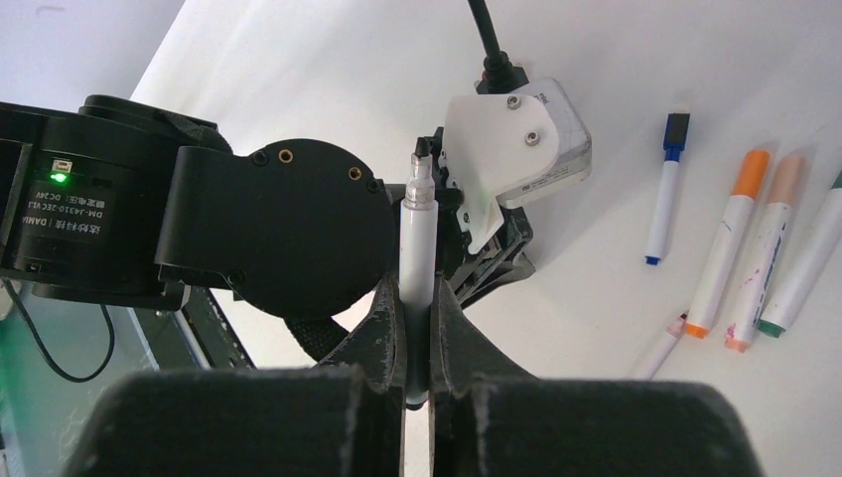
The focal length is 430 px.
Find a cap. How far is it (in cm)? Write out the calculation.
Position in the image: (753, 171)
Edges: (744, 195), (761, 149)
Apparent size = √((761 − 744)² + (195 − 149)²) = 49 px
Physical size ≈ 3.0 cm
Distance from the camera = focal length × physical size ÷ apparent size = 430 × 3.0 ÷ 49 = 26.3 cm
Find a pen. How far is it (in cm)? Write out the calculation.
Position in the image: (747, 308)
Edges: (733, 350), (795, 154)
Apparent size = √((795 − 733)² + (350 − 154)²) = 206 px
Physical size ≈ 12.5 cm
Distance from the camera = focal length × physical size ÷ apparent size = 430 × 12.5 ÷ 206 = 26.1 cm
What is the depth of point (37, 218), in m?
0.151
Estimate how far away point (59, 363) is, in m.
0.656
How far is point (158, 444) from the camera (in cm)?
3.1
